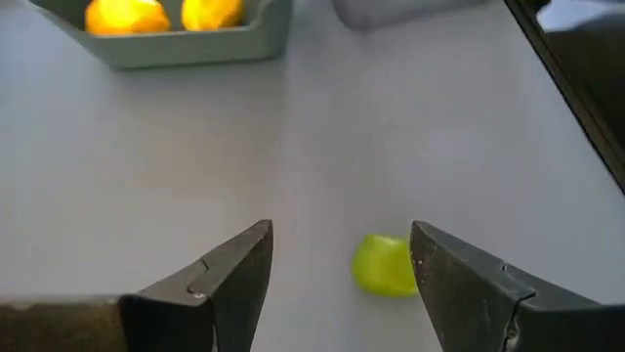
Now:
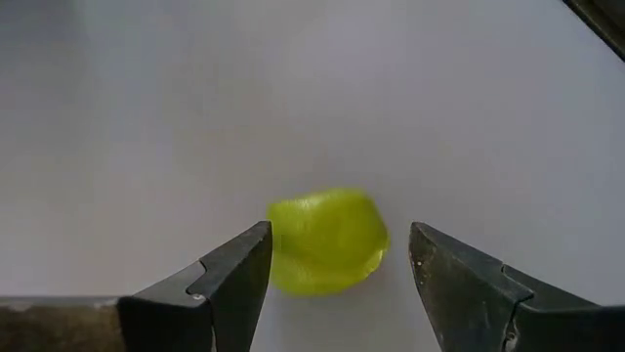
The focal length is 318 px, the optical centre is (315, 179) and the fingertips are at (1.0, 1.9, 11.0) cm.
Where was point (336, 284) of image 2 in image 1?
[397, 291]
